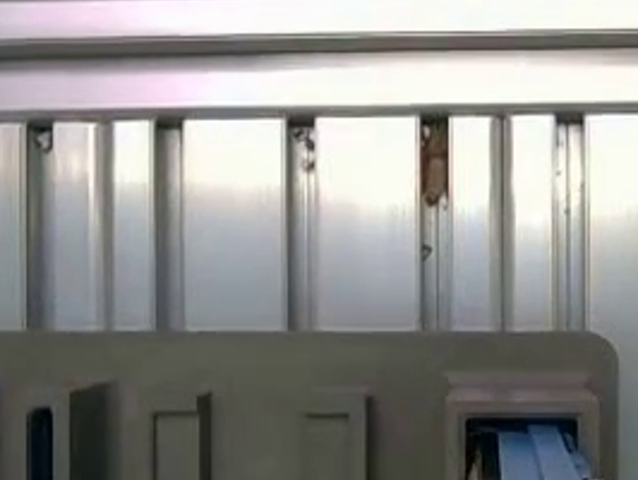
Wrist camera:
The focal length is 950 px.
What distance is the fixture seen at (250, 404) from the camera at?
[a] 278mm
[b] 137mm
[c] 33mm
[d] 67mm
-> [a]
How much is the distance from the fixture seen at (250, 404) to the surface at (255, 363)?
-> 12mm
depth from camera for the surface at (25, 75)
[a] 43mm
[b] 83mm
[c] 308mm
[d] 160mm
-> [c]
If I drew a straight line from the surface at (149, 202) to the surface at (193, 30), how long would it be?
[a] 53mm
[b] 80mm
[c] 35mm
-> [a]
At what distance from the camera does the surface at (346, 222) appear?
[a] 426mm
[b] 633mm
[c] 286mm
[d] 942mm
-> [c]
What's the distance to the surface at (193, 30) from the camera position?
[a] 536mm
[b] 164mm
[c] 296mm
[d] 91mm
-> [c]
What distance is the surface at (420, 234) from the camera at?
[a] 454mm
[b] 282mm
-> [b]
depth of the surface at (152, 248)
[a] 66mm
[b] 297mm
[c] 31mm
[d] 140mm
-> [b]
